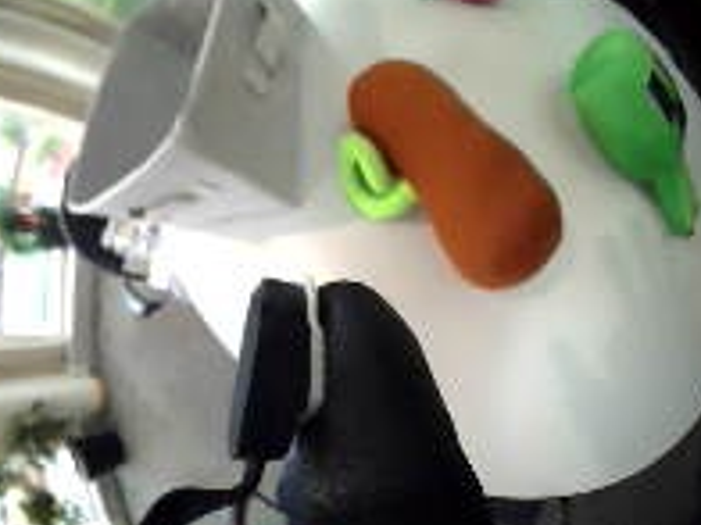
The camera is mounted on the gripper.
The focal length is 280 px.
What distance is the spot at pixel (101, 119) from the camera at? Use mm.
about 229 millimeters

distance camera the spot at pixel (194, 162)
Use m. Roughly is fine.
about 0.16 meters

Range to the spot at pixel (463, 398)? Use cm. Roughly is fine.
about 22 centimeters

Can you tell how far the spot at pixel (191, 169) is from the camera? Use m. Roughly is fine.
about 0.16 meters

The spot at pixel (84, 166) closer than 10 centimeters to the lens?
nope

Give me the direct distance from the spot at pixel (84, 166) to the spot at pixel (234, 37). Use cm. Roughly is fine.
about 23 centimeters

